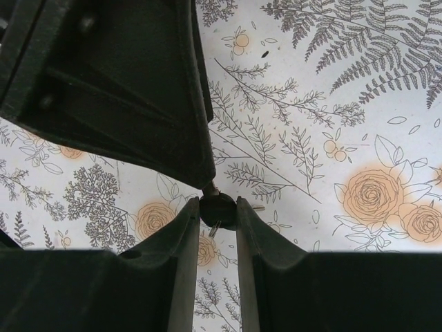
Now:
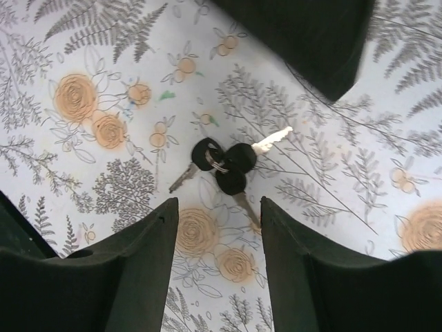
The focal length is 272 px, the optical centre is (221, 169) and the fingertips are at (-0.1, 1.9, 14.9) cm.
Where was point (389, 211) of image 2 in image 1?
[328, 180]
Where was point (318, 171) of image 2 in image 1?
[260, 153]
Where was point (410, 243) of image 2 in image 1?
[351, 207]
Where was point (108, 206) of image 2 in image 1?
[79, 211]
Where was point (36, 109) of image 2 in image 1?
[5, 132]
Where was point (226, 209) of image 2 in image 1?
[184, 199]
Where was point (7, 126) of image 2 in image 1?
out of view
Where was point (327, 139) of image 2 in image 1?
[263, 122]
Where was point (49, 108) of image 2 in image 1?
[16, 130]
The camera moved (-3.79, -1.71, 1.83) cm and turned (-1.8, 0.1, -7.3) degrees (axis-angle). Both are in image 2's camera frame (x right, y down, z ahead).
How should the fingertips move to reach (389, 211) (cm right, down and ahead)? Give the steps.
Match in image 1: (328, 180)
Lens distortion: small
Without the rotation = (328, 180) rotated by (1.8, -0.1, 7.3) degrees = (326, 185)
Parallax in x = 326 - 389 = -63 px
Pixels from centre = 326 - 221 = 105 px
Depth = (focal length * move right - pixels from centre * move ahead) / parallax = (272 * (-3.79) - 105 * 1.83) / (-63) = (-1030.88 - 192.15) / (-63) = -1223.03 / (-63) = 19.4 cm
Right of the camera: about 12.2 cm
Down from the camera: about 3.0 cm
Offset = (right, down, depth) - fingertips = (12.2, 3.0, 19.4) - (-0.1, 1.9, 14.9) = (12.3, 1.1, 4.5) cm
Would the fingertips close on that exact spot? no
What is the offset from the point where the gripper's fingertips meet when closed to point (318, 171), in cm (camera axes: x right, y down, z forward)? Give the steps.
Match in image 1: (260, 153)
Lens distortion: small
Without the rotation = (260, 153) rotated by (1.8, -0.1, 7.3) degrees = (262, 150)
Parallax in x = 262 - 318 = -56 px
Pixels from centre = 262 - 221 = 41 px
Depth = (focal length * move right - pixels from centre * move ahead) / parallax = (272 * (-3.79) - 41 * 1.83) / (-56) = (-1030.88 - 75.03) / (-56) = -1105.91 / (-56) = 19.7 cm
Right of the camera = (x - centre x) * depth / focal length = (318 - 221) * 19.7 / 272 = 7.0 cm
Down from the camera = (y - centre y) * depth / focal length = (171 - 169) * 19.7 / 272 = 0.1 cm
Offset = (right, down, depth) - fingertips = (7.0, 0.1, 19.7) - (-0.1, 1.9, 14.9) = (7.1, -1.8, 4.8) cm
Would the fingertips close on that exact spot? no
